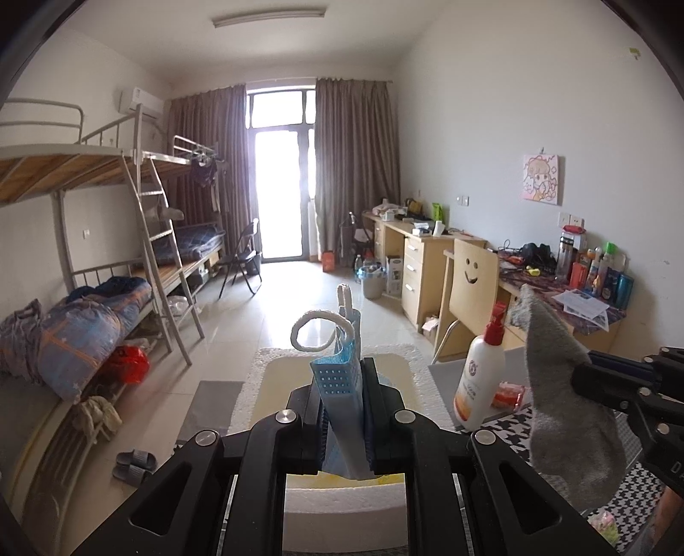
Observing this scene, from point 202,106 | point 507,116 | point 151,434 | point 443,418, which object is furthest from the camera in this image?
point 202,106

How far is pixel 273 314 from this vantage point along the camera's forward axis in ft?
7.51

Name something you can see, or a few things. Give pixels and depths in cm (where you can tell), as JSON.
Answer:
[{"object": "blue face mask", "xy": [340, 387], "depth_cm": 7.8}, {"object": "box", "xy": [265, 385], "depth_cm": 22.5}, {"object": "sock", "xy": [564, 406]}]

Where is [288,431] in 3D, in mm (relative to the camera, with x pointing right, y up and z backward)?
(-17, -40, -71)

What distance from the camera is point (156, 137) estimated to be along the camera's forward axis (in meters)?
2.44

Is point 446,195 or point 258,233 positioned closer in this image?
point 446,195

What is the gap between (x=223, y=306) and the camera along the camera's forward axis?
2.42 m

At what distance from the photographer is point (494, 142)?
56.84 inches

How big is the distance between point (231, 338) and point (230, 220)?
1986 millimetres

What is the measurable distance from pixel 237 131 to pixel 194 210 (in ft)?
4.10

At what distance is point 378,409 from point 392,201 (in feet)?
12.37

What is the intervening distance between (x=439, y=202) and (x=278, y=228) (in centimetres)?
222.6

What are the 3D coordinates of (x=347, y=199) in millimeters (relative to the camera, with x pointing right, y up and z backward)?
(42, 1344, -3432)

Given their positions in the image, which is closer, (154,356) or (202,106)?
(154,356)

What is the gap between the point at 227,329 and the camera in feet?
6.72

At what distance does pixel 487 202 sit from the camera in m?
1.69

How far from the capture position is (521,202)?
1.33m

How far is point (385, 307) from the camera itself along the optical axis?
2430 mm
